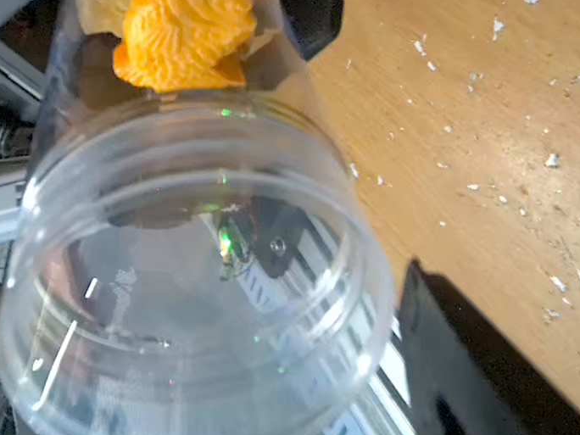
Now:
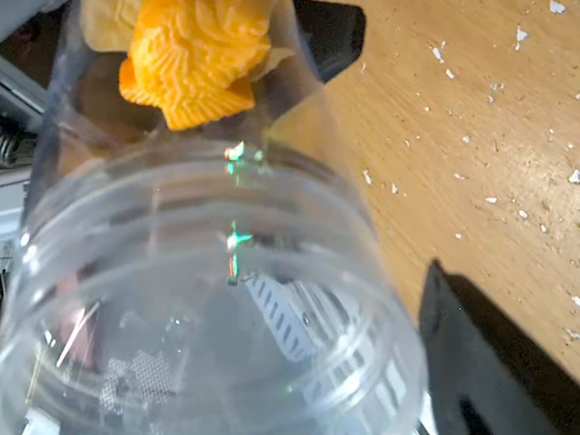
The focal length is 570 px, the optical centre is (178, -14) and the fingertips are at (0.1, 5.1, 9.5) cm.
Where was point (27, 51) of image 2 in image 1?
[24, 36]
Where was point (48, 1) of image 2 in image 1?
out of view
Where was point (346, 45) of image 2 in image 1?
[325, 24]
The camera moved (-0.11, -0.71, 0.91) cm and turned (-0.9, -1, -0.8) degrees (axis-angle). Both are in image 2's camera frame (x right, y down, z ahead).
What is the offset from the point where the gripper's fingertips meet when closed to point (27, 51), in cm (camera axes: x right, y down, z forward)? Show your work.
Same point in image 1: (24, 36)
Lens distortion: small
With the camera's turn undone = (24, 36) rotated by (0.9, 1, 0.8) degrees = (34, 25)
Shift in y = 25 - 51 = -26 px
Pixels from centre = 25 - (-14) = 39 px
Depth = (focal length × move down - pixels from centre × move ahead) / shift = (570 × (-0.71) - 39 × 0.91) / (-26) = (-404.7 - 35.49) / (-26) = -440.19 / (-26) = 16.9 cm
Right of the camera = (x - centre x) × depth / focal length = (27 - 178) × 16.9 / 570 = -4.5 cm
Down from the camera = (y - centre y) × depth / focal length = (51 - (-14)) × 16.9 / 570 = 1.9 cm
Offset = (right, down, depth) - fingertips = (-4.5, 1.9, 16.9) - (0.1, 5.1, 9.5) = (-4.6, -3.2, 7.4) cm
Between the fingers? no
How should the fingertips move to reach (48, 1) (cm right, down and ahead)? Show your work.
Same point in image 1: out of view, so can't triangulate
Depth ≈ 15.3 cm
Right of the camera = (x - centre x) × depth / focal length = (48 - 178) × 15.3 / 570 = -3.5 cm
Down from the camera = (y - centre y) × depth / focal length = (1 - (-14)) × 15.3 / 570 = 0.4 cm
Offset = (right, down, depth) - fingertips = (-3.5, 0.4, 15.3) - (0.1, 5.1, 9.5) = (-3.6, -4.7, 5.8) cm
Between the fingers? no
